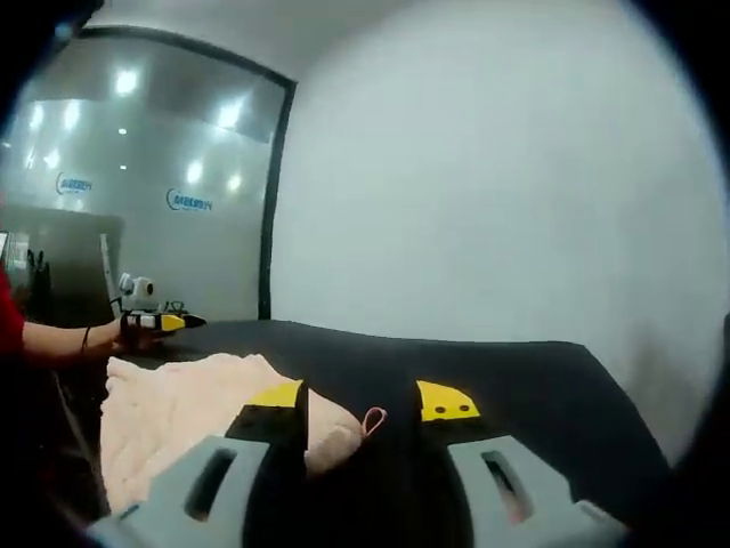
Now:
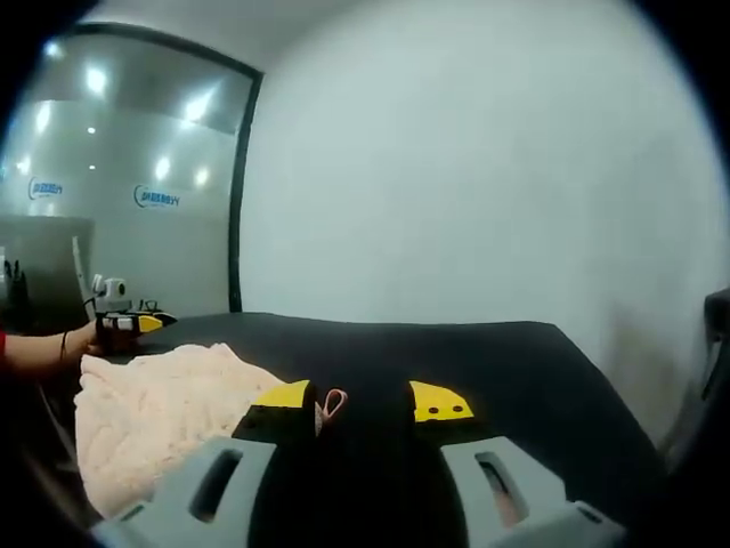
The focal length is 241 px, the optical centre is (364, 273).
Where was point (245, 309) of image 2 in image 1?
[273, 317]
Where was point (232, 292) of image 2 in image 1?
[261, 300]
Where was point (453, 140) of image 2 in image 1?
[488, 156]
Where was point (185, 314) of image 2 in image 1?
[212, 318]
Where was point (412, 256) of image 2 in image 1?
[446, 272]
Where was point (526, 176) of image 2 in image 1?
[559, 194]
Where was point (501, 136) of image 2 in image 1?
[534, 152]
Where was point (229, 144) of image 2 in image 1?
[263, 152]
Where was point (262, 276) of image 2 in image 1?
[294, 286]
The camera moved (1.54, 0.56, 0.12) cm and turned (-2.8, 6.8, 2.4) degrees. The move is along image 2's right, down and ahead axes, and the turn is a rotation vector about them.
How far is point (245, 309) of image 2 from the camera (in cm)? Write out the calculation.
Same point in image 1: (273, 317)
Lens distortion: too large to triangulate
Estimated depth ≈ 107.6 cm
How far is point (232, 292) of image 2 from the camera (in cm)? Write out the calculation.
Same point in image 1: (261, 300)
Lens distortion: too large to triangulate
Estimated depth ≈ 109.5 cm
